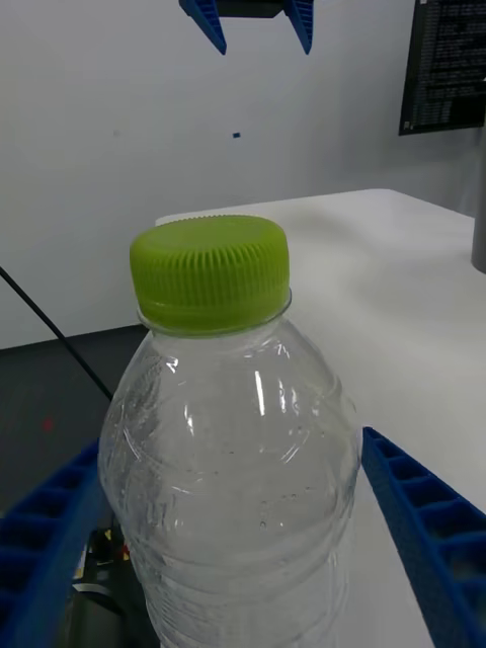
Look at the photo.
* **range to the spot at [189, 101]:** 158.4 centimeters
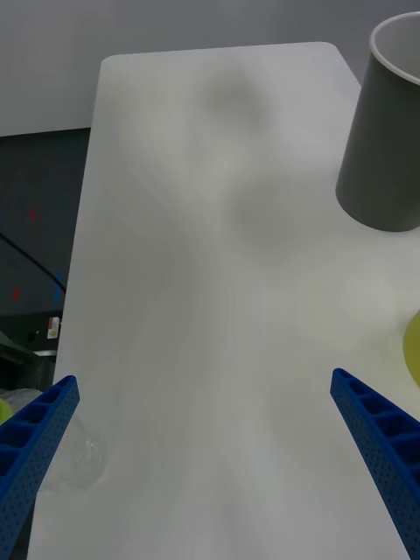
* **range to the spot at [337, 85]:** 78.1 centimeters
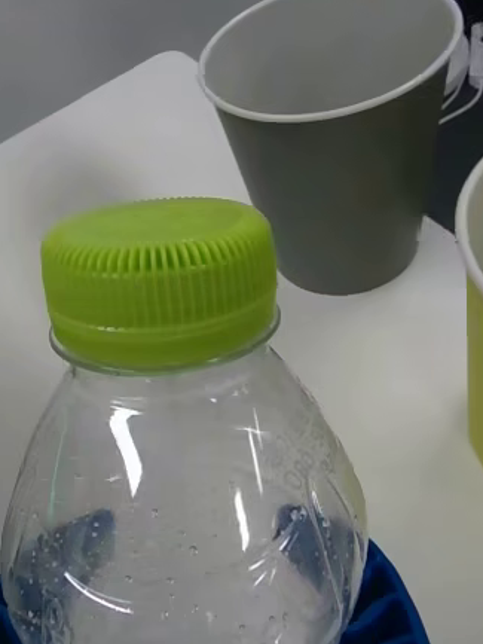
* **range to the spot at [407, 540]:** 45.5 centimeters
